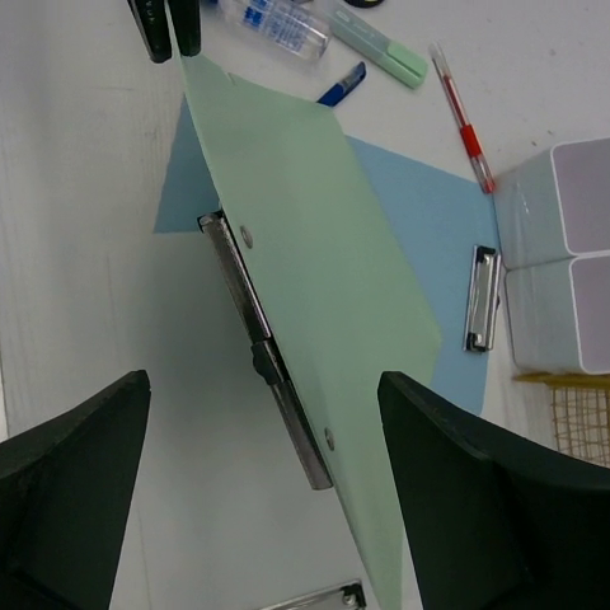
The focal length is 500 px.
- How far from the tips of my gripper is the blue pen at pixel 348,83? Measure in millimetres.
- Approx. 353 millimetres.
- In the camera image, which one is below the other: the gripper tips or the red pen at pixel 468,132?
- The gripper tips.
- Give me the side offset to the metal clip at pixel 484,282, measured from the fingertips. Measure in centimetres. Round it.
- 20 centimetres to the right.
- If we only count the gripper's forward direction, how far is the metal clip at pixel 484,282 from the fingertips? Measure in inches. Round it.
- Approx. 9 inches.
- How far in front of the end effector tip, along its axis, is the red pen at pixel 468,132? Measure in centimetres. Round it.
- Approx. 34 centimetres.
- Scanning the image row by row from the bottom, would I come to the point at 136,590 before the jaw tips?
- Yes.
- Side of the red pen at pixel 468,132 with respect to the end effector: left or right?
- Right.
